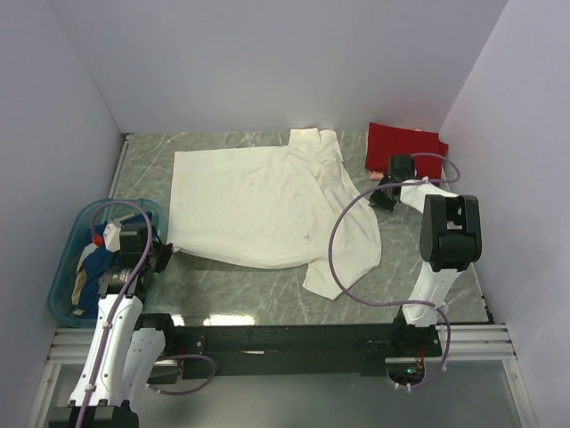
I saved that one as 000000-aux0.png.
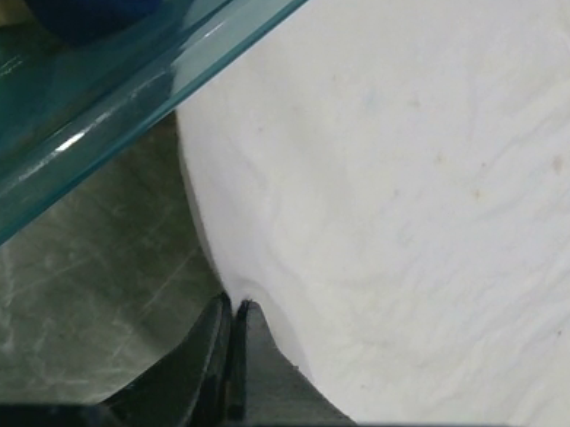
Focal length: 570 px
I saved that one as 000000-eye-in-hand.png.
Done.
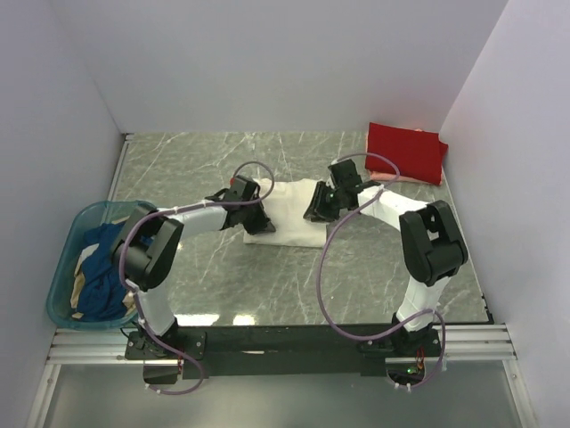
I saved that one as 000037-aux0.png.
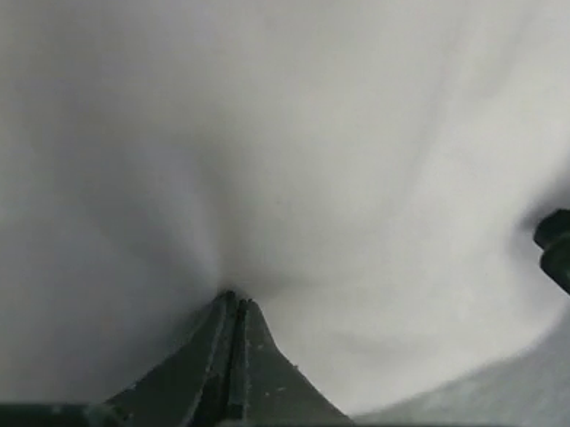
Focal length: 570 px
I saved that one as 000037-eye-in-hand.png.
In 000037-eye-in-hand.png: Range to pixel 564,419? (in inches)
19.6 inches
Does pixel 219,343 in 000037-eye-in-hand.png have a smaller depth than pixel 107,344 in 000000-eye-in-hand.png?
yes
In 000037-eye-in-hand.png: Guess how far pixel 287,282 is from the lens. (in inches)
6.5 inches
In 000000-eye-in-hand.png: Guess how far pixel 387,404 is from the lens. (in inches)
13.6 inches
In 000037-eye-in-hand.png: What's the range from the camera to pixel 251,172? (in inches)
5.5 inches
